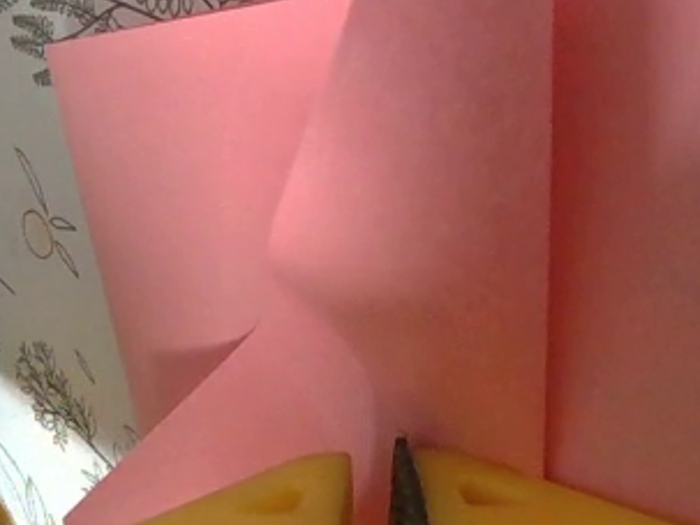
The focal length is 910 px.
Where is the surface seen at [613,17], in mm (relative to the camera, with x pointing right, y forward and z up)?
(20, 66, 19)

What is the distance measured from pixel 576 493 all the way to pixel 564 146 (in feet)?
0.100

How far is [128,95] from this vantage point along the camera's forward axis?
0.111 metres

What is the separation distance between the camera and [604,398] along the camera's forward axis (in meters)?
0.077

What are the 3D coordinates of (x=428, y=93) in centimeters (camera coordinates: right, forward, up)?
(0.7, 7.5, 1.4)

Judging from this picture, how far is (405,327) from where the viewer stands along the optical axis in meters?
0.086

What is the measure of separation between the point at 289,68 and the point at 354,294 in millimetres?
24

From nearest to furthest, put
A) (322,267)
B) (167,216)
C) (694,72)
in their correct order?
(694,72) < (322,267) < (167,216)

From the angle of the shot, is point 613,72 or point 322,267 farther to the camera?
point 322,267

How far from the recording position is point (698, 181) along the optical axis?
6.6 centimetres

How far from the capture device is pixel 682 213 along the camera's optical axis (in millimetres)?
67

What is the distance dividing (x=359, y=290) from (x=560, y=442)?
0.023 metres

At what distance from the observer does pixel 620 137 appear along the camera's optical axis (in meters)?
0.069

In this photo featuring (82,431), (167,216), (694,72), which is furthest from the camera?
(82,431)

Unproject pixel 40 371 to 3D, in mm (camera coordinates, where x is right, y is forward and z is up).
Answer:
(-51, 153, -17)

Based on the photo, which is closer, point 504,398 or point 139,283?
point 504,398

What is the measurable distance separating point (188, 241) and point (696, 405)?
0.063 metres

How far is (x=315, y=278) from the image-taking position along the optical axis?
0.300 feet

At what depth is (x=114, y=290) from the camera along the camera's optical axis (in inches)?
5.00

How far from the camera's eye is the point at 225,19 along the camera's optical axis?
9.5cm

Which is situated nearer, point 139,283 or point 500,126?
point 500,126

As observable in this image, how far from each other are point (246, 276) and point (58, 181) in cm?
4.2

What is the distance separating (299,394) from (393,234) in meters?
0.029
